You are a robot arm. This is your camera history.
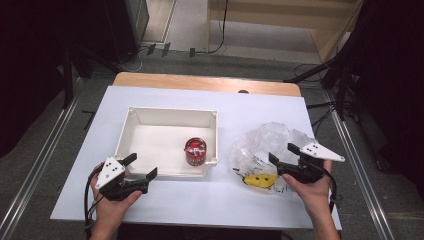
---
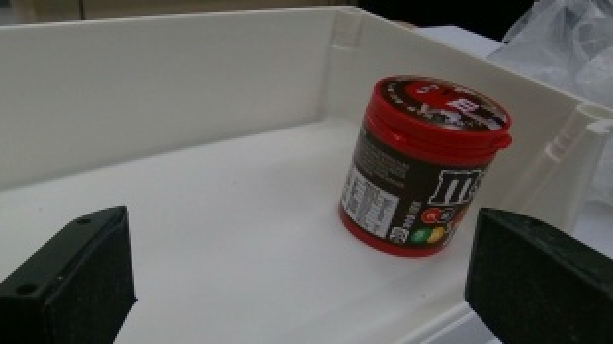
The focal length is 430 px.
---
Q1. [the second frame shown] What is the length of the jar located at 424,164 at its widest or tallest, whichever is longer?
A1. The maximum extent of the jar located at 424,164 is roughly 90 millimetres.

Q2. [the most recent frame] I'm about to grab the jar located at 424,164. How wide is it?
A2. The estimated width of the jar located at 424,164 is 59 millimetres.

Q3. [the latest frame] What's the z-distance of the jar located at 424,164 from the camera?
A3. From where the picture was taken, the jar located at 424,164 is about 191 millimetres away.

